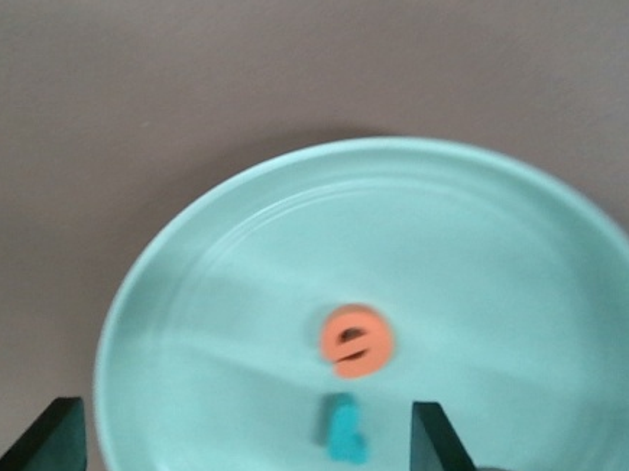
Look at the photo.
Should the TCP slide left or right to align with the green plate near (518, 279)?
Answer: Right, I think.
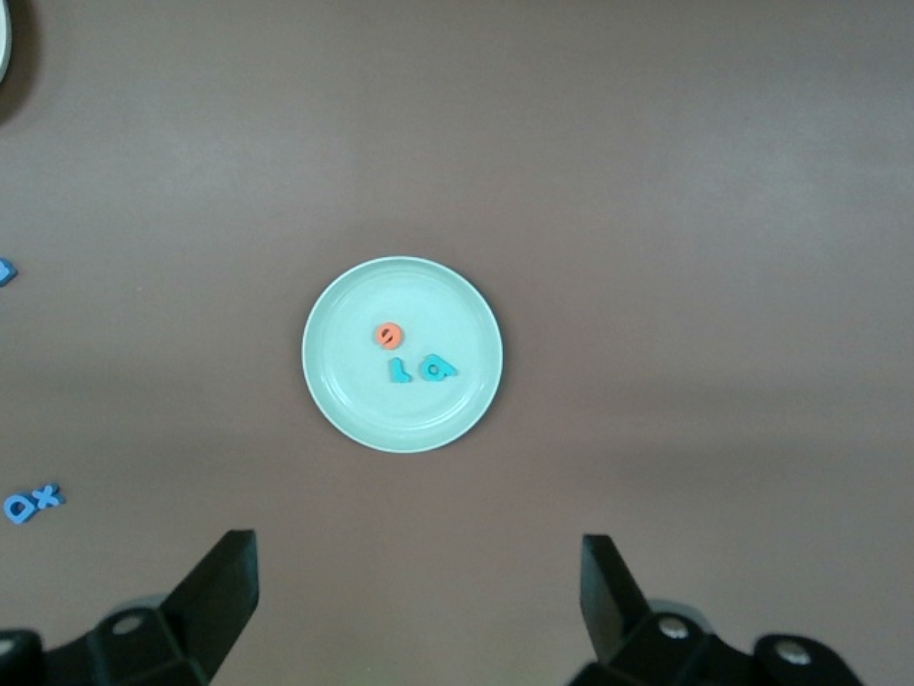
Should the TCP slide left or right to align with the green plate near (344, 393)?
Answer: Left, I think.
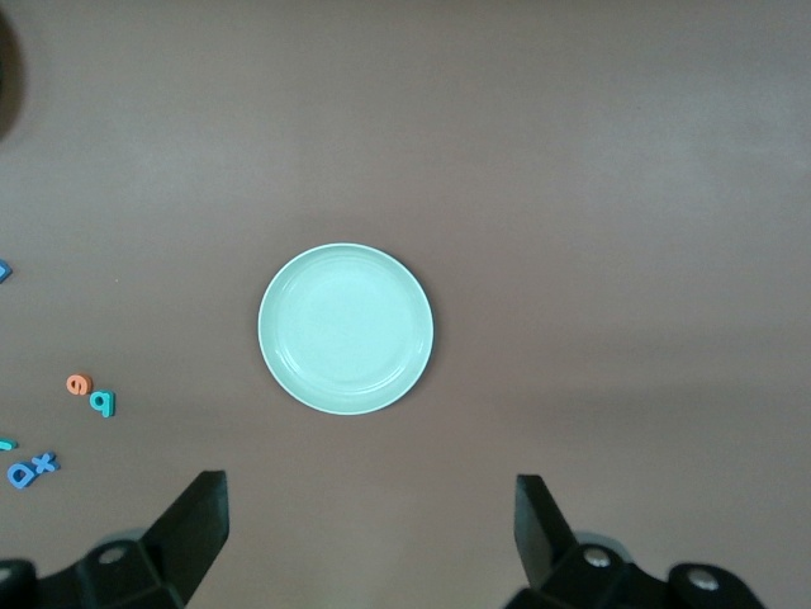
Should the TCP slide left or right to align with the green plate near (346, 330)?
Answer: Left, I think.
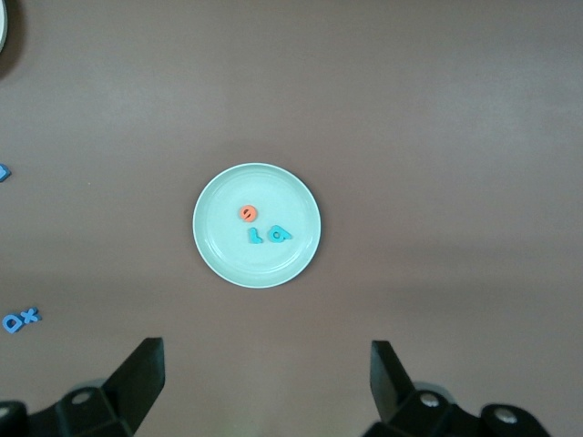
Should the TCP slide left or right to align with the round mint-green plate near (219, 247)?
Answer: Left, I think.
